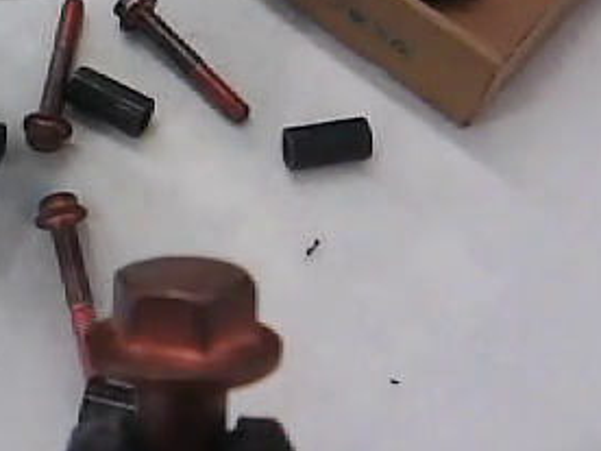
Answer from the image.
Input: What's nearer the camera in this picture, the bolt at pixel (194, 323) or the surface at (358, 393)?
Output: The bolt at pixel (194, 323).
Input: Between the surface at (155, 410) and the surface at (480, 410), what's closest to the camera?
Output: The surface at (155, 410).
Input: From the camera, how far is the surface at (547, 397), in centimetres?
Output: 42.7 cm.
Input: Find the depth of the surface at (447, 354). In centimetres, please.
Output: 42.7 cm.
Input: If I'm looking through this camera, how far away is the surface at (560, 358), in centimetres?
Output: 43.3 cm.
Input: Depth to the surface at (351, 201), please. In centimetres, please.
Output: 44.4 cm.
